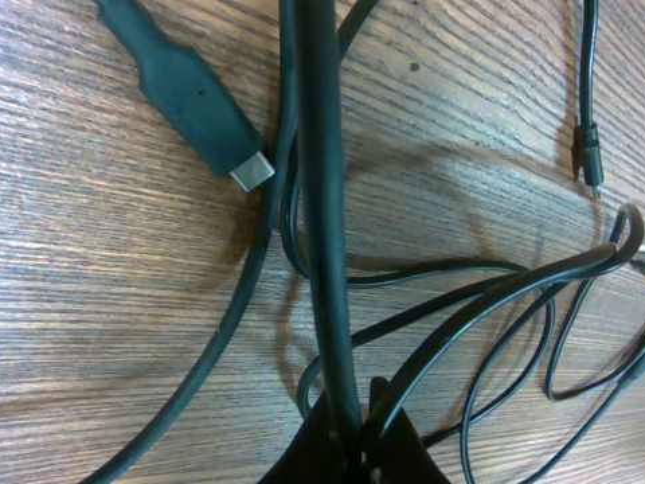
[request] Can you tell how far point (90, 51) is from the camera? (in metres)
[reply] That's 0.079 m.
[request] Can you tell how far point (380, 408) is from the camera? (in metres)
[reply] That's 0.074 m.
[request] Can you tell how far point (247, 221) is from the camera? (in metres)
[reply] That's 0.105 m.
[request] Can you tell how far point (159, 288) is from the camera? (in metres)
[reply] That's 0.104 m.
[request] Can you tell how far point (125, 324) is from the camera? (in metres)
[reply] That's 0.105 m.
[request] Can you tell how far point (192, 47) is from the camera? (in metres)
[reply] That's 0.084 m.
